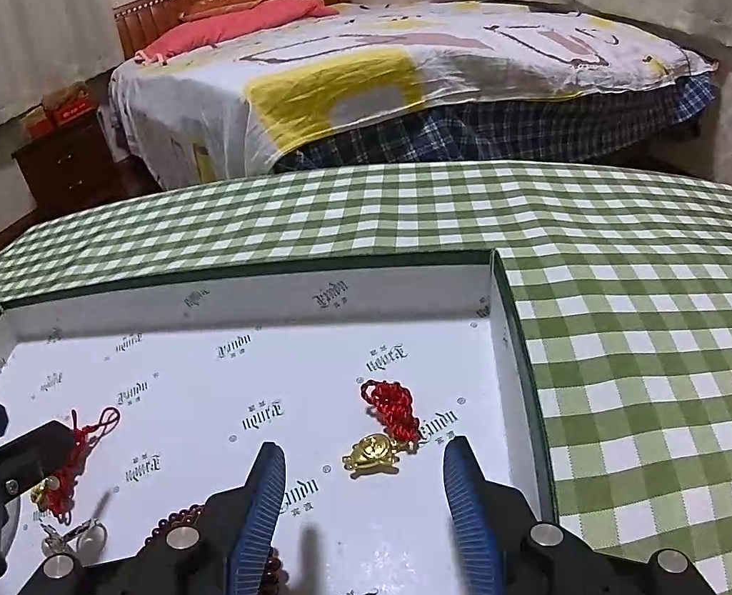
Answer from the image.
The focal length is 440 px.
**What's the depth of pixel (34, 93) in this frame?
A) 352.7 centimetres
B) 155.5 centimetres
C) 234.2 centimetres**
B

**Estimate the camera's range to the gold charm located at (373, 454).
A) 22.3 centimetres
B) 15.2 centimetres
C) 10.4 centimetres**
B

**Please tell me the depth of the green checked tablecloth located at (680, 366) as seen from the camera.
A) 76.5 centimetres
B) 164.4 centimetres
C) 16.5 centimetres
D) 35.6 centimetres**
C

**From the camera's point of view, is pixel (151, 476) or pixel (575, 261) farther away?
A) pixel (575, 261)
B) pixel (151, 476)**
A

